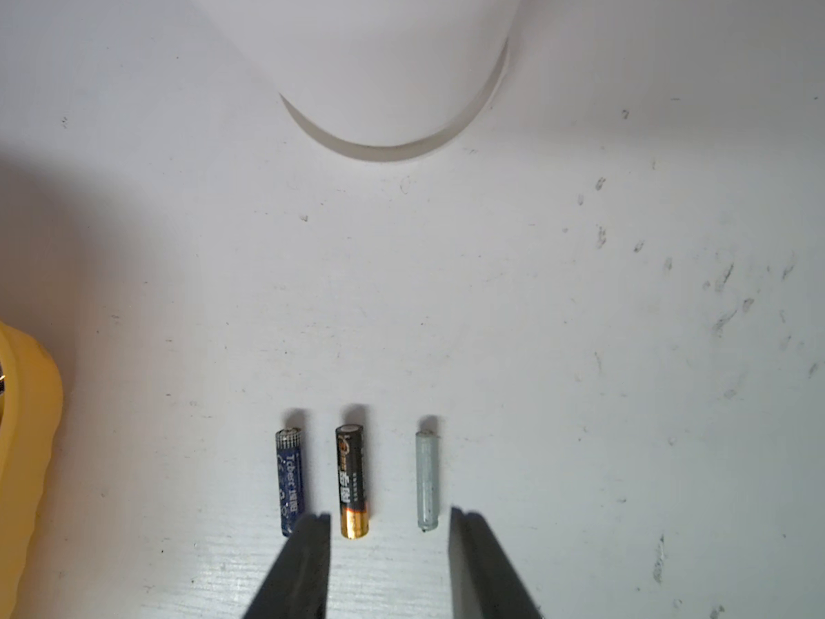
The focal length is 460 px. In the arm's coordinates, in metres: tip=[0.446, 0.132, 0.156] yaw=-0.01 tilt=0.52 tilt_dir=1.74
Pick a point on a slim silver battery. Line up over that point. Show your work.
Slim silver battery: pixel (427, 441)
Spot straight below the gripper: (413, 394)
Offset right in the picture ≈ 0.007 m
Offset up in the picture ≈ -0.019 m
Picture right, in the arm's axes = (cos(yaw), sin(yaw)) = (cos(-0.01), sin(-0.01)) = (1.000, -0.010)
Picture up, in the arm's axes = (-sin(yaw), cos(yaw)) = (0.010, 1.000)
Move = offset right * picture right + offset up * picture up = 0.007 * (1.000, -0.010) + (-0.019) * (0.010, 1.000) = (0.007, -0.019) m
Target = tip + move = (0.446, 0.132) + (0.007, -0.019) = (0.453, 0.113) m
Distance to move = sqrt(0.007^2 + (-0.019)^2) = 0.02025 m
Lined up before the move (within 0.02 m)? 0.02025 >= 0.02, so no
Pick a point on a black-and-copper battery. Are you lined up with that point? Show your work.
Black-and-copper battery: pixel (353, 504)
Spot straight below the gripper: (413, 394)
Offset right in the picture ≈ -0.029 m
Offset up in the picture ≈ -0.048 m
Picture right, in the arm's axes = (cos(yaw), sin(yaw)) = (cos(-0.01), sin(-0.01)) = (1.000, -0.010)
Picture up, in the arm's axes = (-sin(yaw), cos(yaw)) = (0.010, 1.000)
Move = offset right * picture right + offset up * picture up = -0.029 * (1.000, -0.010) + (-0.048) * (0.010, 1.000) = (-0.029, -0.048) m
Target = tip + move = (0.446, 0.132) + (-0.029, -0.048) = (0.417, 0.084) m
Distance to move = sqrt((-0.029)^2 + (-0.048)^2) = 0.056 m
Lined up (within 0.02 m)? 0.056 >= 0.02, so no
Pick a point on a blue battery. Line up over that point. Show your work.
Blue battery: pixel (289, 438)
Spot straight below the gripper: (413, 394)
Offset right in the picture ≈ -0.062 m
Offset up in the picture ≈ -0.020 m
Picture right, in the arm's axes = (cos(yaw), sin(yaw)) = (cos(-0.01), sin(-0.01)) = (1.000, -0.010)
Picture up, in the arm's axes = (-sin(yaw), cos(yaw)) = (0.010, 1.000)
Move = offset right * picture right + offset up * picture up = -0.062 * (1.000, -0.010) + (-0.020) * (0.010, 1.000) = (-0.062, -0.019) m
Target = tip + move = (0.446, 0.132) + (-0.062, -0.019) = (0.384, 0.113) m
Distance to move = sqrt((-0.062)^2 + (-0.019)^2) = 0.065 m
Lined up before the move (within 0.02 m)? 0.065 >= 0.02, so no
